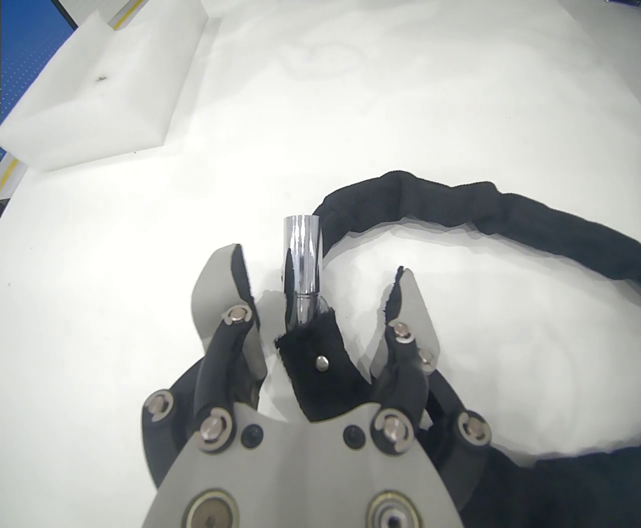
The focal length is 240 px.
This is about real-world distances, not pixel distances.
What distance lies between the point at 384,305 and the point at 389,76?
0.652 ft

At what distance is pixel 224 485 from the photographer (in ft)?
0.161

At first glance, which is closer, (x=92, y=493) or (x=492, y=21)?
(x=92, y=493)

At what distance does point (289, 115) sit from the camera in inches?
7.75

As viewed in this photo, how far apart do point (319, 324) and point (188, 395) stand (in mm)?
50

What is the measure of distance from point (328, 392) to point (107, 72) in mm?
405

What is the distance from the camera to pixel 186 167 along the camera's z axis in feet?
0.634

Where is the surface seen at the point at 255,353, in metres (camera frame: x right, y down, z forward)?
(-0.018, 0.030, 0.084)

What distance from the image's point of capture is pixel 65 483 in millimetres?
114

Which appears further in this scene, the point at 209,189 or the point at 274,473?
the point at 209,189

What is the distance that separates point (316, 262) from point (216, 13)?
0.421 metres

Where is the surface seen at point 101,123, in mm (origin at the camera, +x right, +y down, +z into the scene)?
(-170, -120, 185)

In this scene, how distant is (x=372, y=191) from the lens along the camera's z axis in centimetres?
13.3

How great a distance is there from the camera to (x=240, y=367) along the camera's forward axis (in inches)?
2.98

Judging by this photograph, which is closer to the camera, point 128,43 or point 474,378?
point 474,378

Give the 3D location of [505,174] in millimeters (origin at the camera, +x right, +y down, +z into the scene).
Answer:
(127, -60, 145)

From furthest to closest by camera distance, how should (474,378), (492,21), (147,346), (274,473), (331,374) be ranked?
(492,21) → (147,346) → (474,378) → (331,374) → (274,473)

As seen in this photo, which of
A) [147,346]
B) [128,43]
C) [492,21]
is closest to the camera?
[147,346]

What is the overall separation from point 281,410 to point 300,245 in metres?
0.081

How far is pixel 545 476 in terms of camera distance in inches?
3.25

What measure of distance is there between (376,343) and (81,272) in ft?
0.694

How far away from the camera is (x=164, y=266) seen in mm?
159

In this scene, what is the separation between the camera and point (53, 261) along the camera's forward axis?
0.179 m
